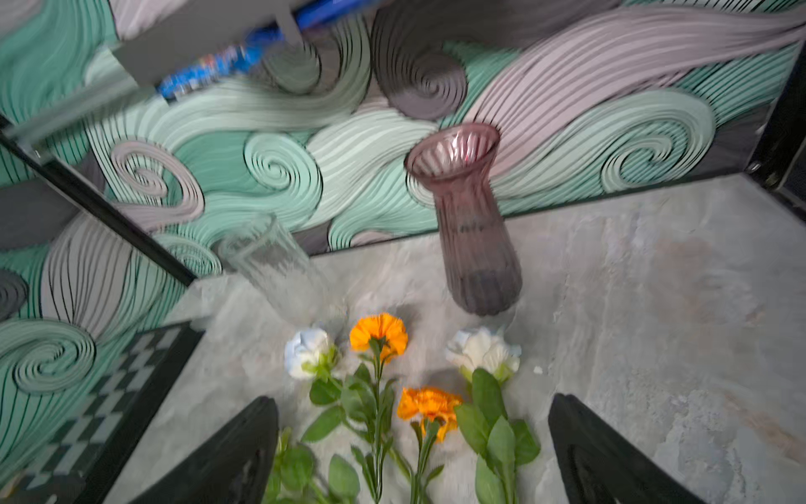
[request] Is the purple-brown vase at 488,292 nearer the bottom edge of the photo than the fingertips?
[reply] No.
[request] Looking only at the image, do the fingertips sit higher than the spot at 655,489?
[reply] Yes.
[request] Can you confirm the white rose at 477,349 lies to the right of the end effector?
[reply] Yes.
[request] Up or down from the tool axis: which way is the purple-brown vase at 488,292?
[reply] down
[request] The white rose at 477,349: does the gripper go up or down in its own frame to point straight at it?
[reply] down
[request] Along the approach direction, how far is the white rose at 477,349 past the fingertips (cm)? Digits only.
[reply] 16.5
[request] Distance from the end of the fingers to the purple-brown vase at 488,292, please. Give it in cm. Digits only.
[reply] 27.5
